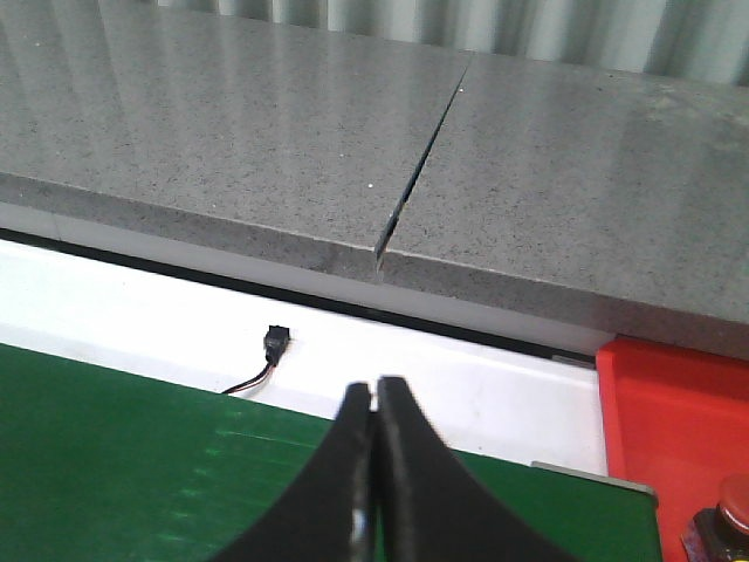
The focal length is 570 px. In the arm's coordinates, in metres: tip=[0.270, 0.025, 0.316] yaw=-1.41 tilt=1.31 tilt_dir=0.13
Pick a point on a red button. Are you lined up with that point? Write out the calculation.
Red button: at (734, 486)
Where the gripper would land, going straight down: below the picture
Gap right in the picture ≈ 0.244 m
Gap up in the picture ≈ 0.143 m
Picture right, in the arm's axes = (cos(yaw), sin(yaw)) = (cos(-1.41), sin(-1.41)) = (0.160, -0.987)
Picture up, in the arm's axes = (-sin(yaw), cos(yaw)) = (0.987, 0.160)
Move = gap right × picture right + gap up × picture up = 0.244 × (0.160, -0.987) + 0.143 × (0.987, 0.160) = (0.180, -0.218) m
Goal = tip + move = (0.270, 0.025) + (0.180, -0.218) = (0.450, -0.193) m
Distance to move = √(0.180² + (-0.218)²) = 0.283 m
Lined up (within 0.02 m)? 0.283 ≥ 0.02, so no
